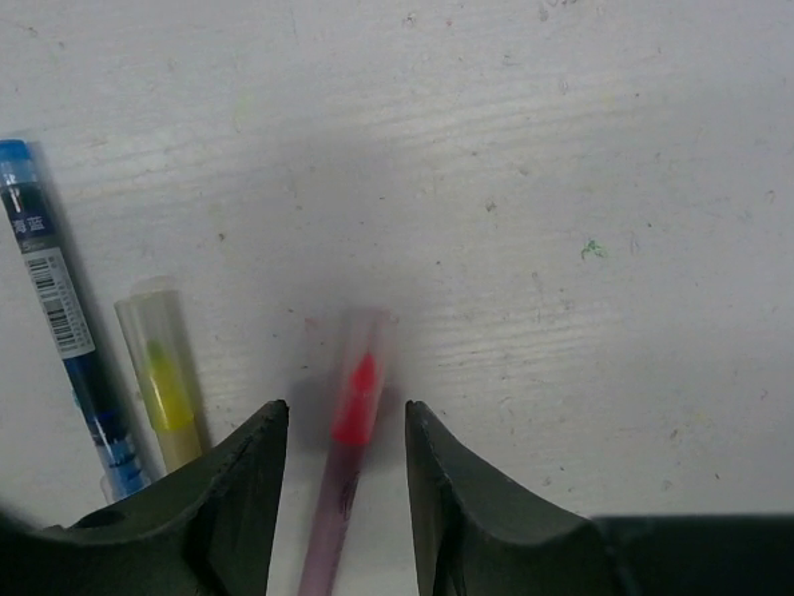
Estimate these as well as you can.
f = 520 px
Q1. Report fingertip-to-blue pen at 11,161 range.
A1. 108 mm.

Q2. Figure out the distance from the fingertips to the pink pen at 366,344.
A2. 20 mm.

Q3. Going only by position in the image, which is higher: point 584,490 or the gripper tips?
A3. The gripper tips.

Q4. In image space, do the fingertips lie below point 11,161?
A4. Yes.

